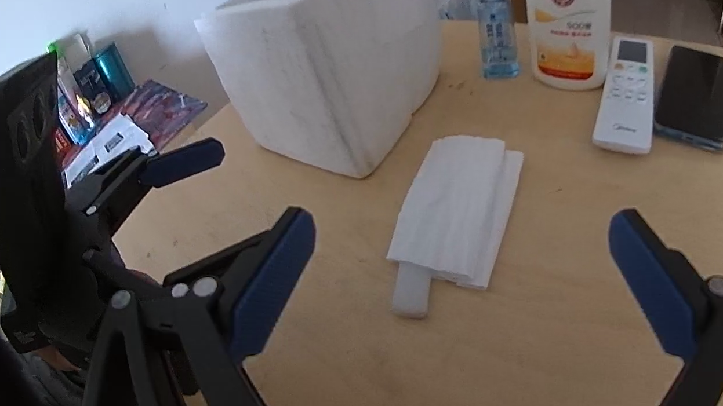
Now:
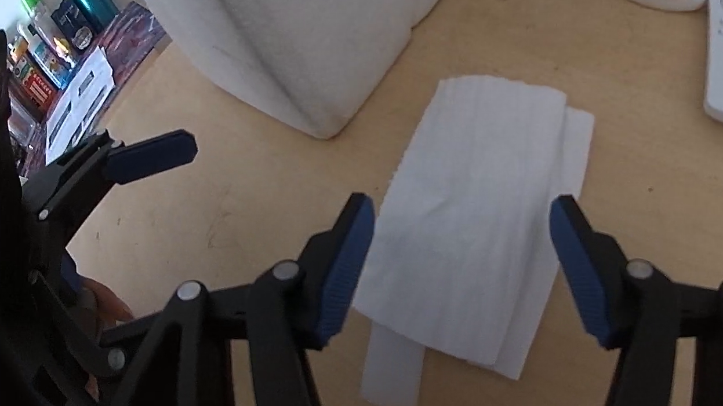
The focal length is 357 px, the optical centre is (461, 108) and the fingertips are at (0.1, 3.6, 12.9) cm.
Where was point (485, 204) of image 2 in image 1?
[461, 200]
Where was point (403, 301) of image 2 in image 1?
[418, 247]
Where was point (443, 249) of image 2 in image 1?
[438, 221]
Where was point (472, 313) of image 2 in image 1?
[457, 250]
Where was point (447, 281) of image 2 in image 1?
[442, 235]
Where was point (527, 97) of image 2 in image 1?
[482, 144]
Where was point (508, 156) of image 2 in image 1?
[473, 174]
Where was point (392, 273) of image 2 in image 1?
[411, 235]
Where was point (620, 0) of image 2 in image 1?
[546, 87]
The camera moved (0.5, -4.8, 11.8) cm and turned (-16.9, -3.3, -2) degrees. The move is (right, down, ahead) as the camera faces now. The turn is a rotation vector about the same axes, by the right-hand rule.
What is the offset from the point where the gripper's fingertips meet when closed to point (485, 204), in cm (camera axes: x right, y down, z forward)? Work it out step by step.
Match in image 1: (461, 200)
Lens distortion: small
Without the rotation = (461, 200) rotated by (16.9, 3.3, 2) degrees = (480, 93)
Parallax in y = 93 - 204 = -111 px
Pixels from centre = 93 - 108 = -15 px
Depth = (focal length * move down - pixels from centre * move ahead) / parallax = (357 * (-4.8) - (-15) * 11.8) / (-111) = (-1713.6 - (-177)) / (-111) = -1536.6 / (-111) = 13.8 cm
Right of the camera = (x - centre x) * depth / focal length = (485 - 461) * 13.8 / 357 = 0.9 cm
Down from the camera = (y - centre y) * depth / focal length = (204 - 108) * 13.8 / 357 = 3.7 cm
From the fingertips = (right, down, depth) - fingertips = (0.9, 3.7, 13.8) - (0.1, 3.6, 12.9) = (0.8, 0.1, 0.9) cm
Is that point where the fingertips would close? maybe
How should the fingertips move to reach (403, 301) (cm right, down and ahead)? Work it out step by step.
Match in image 1: (418, 247)
Lens distortion: large, but it has little effect on this depth
Without the rotation = (418, 247) rotated by (16.9, 3.3, 2) degrees = (438, 134)
Parallax in y = 134 - 301 = -167 px
Pixels from centre = 134 - 108 = 26 px
Depth = (focal length * move down - pixels from centre * move ahead) / parallax = (357 * (-4.8) - 26 * 11.8) / (-167) = (-1713.6 - 306.8) / (-167) = -2020.4 / (-167) = 12.1 cm
Right of the camera: about -2.2 cm
Down from the camera: about 7.4 cm
From the fingertips = (right, down, depth) - fingertips = (-2.2, 7.4, 12.1) - (0.1, 3.6, 12.9) = (-2.3, 3.8, -0.8) cm
Is that point where the fingertips would close? no
